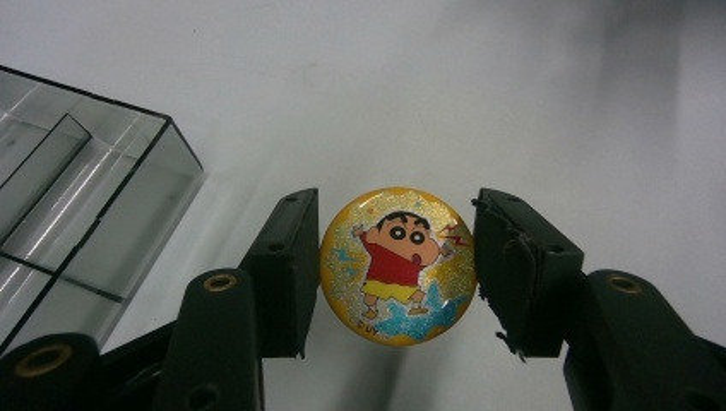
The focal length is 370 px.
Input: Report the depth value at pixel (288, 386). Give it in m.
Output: The depth is 0.134m.
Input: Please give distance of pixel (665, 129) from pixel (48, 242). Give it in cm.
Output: Looks like 28.9cm.
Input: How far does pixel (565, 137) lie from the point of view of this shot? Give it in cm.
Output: Somewhere near 18.1cm.
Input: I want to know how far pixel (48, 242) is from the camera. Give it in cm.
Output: That's 15.7cm.
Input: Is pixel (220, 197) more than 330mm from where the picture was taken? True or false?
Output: False
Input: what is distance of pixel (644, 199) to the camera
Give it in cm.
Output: Somewhere near 16.6cm.
